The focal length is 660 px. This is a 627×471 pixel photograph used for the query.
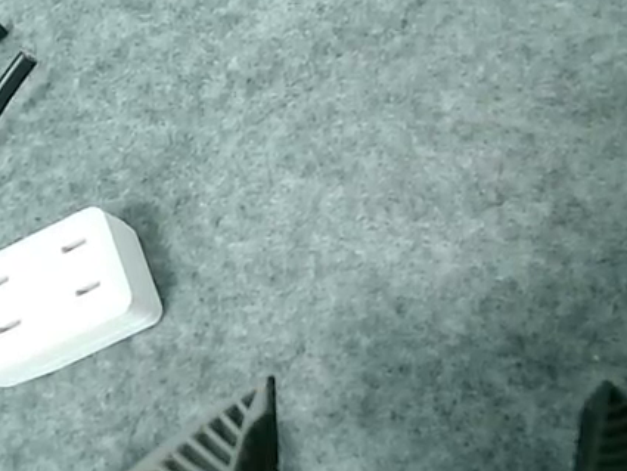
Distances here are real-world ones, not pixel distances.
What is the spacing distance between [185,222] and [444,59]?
81 millimetres

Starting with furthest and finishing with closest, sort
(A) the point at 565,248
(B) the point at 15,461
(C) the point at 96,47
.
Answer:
1. (C) the point at 96,47
2. (B) the point at 15,461
3. (A) the point at 565,248

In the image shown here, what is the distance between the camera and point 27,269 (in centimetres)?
16.7

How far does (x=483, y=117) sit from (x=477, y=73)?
0.041ft

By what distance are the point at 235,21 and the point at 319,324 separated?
0.093 m

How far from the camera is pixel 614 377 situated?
0.143 m

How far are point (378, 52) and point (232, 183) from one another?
0.053 meters

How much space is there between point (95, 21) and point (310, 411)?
0.447ft

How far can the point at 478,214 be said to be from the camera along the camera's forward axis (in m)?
0.162

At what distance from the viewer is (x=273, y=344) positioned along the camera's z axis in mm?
165

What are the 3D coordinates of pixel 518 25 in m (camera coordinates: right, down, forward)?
(0.053, -0.054, 0.174)

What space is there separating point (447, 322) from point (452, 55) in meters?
0.071

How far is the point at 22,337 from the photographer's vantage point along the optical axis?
16.3cm

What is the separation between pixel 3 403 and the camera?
0.594ft

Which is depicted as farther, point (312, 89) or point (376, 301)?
point (312, 89)

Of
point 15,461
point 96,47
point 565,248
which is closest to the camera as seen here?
point 565,248

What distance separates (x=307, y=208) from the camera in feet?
0.571

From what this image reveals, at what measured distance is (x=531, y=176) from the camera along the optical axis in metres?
0.161

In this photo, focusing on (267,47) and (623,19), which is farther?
(267,47)

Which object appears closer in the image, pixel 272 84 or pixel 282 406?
pixel 282 406

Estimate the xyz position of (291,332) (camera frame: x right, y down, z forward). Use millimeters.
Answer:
(-6, 24, 165)

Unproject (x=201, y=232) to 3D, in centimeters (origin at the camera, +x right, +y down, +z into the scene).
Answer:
(-3.0, -0.1, 18.0)

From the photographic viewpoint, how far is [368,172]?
0.173m
